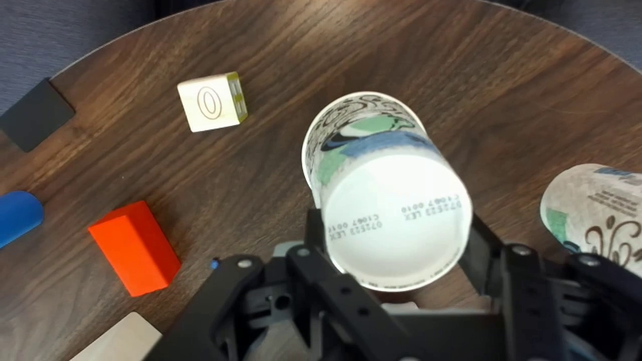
The cup or the small block near column 212, row 99: which is wider in real life?
Answer: the cup
As seen in the frame, should the cup be carried up or down to reach the small block near column 212, row 99?
Answer: up
Compared with the cup, is the small block near column 212, row 99 further right or left in the photo?
Answer: left
would the cup travel farther from the camera or closer to it on its way to the small block near column 212, row 99?
Answer: farther
